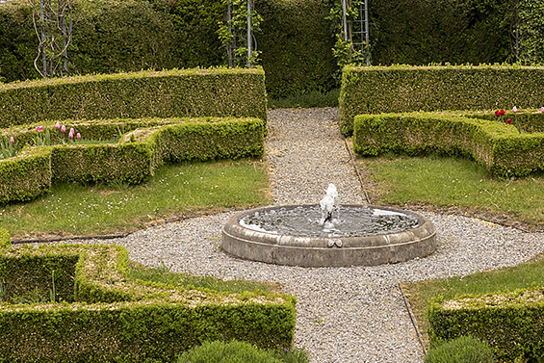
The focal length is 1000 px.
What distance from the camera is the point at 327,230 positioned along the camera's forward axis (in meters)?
11.6

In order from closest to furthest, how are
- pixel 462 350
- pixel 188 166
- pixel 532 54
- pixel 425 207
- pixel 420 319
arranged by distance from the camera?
pixel 462 350
pixel 420 319
pixel 425 207
pixel 188 166
pixel 532 54

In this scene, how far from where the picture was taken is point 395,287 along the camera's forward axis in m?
10.3

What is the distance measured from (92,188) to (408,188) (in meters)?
4.54

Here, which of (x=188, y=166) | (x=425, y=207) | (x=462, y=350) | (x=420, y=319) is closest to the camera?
(x=462, y=350)

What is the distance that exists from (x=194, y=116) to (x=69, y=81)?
2245mm

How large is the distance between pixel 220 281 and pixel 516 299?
333 cm

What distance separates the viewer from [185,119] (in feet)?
54.9

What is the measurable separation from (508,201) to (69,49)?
425 inches

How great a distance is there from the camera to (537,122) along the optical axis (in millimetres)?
15842

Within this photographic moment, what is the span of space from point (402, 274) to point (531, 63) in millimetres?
11309

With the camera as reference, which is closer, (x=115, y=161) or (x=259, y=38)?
(x=115, y=161)

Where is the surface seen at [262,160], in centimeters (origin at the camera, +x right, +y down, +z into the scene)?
(-15, -35, 1636)

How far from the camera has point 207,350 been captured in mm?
7535

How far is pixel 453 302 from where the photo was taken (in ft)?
27.0

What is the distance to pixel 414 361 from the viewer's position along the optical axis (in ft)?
27.6

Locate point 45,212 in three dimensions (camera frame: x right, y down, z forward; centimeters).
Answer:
(-298, 39, 1338)

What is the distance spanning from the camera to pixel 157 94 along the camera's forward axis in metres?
17.7

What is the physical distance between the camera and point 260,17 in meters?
20.9

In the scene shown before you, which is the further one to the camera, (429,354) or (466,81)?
(466,81)

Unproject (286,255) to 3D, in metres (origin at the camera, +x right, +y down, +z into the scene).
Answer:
(0.16, 0.81, 11.16)

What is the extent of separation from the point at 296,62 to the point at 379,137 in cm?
661

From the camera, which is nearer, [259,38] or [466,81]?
[466,81]
